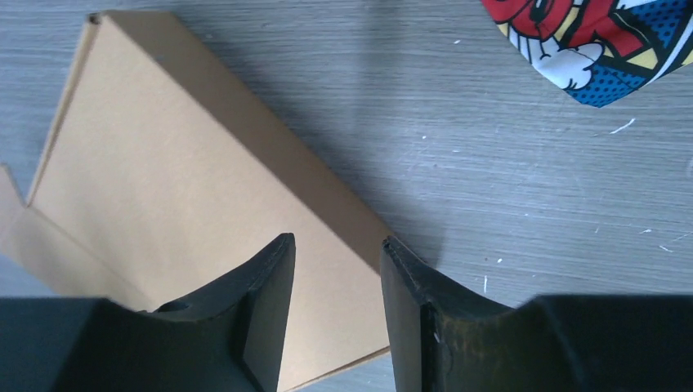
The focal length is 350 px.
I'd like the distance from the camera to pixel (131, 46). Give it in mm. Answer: 179 millimeters, roughly.
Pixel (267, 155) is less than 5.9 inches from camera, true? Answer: No
